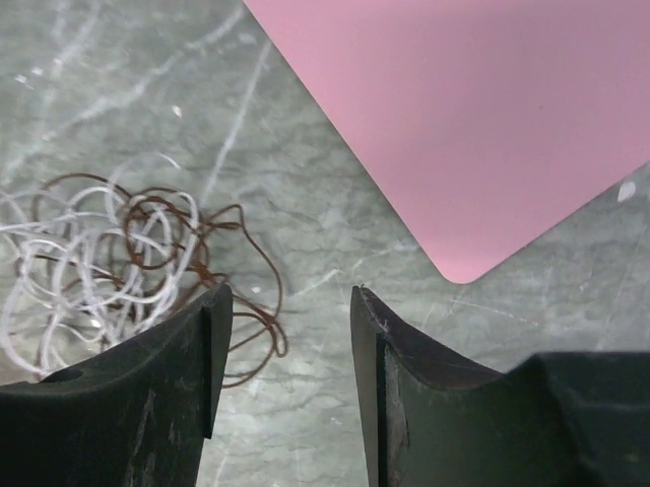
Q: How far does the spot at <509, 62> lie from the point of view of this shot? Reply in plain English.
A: The spot at <509, 62> sits about 227 millimeters away.
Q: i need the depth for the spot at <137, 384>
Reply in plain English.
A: Looks like 70 millimeters.
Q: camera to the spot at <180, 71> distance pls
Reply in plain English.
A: I'd estimate 236 millimeters.
